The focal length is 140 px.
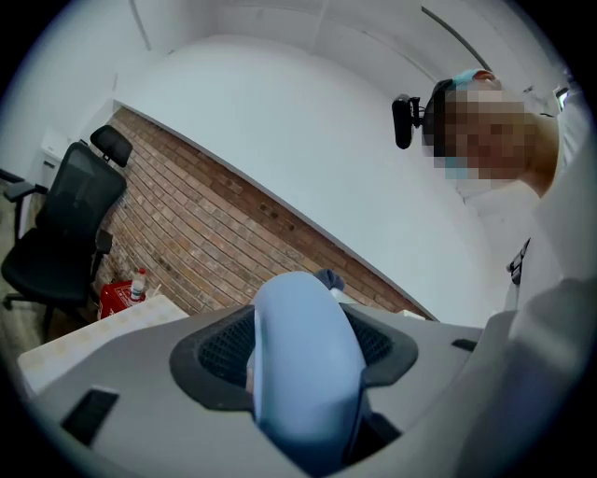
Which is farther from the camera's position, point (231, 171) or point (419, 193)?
point (419, 193)

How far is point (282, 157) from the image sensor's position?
0.693 m

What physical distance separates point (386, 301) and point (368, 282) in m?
0.242

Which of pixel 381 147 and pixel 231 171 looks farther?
pixel 381 147

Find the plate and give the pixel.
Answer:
(303, 359)

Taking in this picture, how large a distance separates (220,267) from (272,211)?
425 millimetres

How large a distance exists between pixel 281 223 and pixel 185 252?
0.575 metres

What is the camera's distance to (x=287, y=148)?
706 mm

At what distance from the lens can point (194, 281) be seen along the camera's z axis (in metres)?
0.660

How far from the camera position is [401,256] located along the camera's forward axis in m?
0.794

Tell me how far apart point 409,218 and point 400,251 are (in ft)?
0.847

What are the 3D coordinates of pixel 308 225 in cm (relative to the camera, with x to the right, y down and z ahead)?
(5.8, -6.9, 82.8)

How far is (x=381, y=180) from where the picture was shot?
826 millimetres

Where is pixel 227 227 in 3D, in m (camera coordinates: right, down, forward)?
(-0.393, -0.054, 0.730)

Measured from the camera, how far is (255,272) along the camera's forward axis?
2.411 ft

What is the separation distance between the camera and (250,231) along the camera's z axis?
0.754 metres

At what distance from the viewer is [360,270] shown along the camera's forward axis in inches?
34.39
